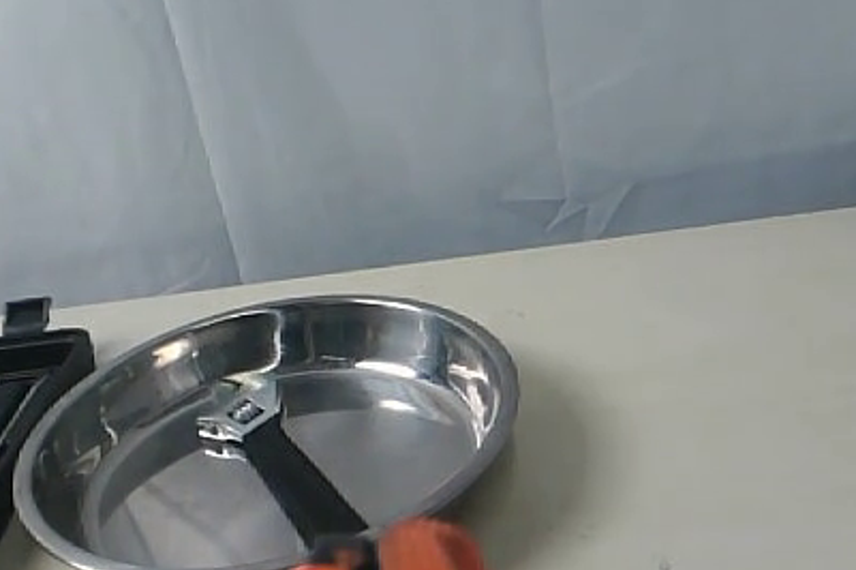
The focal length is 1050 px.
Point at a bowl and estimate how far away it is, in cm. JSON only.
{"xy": [418, 395], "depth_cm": 54.3}
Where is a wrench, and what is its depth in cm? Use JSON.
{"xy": [277, 461], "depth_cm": 51.1}
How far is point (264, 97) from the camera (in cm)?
73.3
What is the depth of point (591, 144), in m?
0.716
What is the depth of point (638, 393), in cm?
51.0
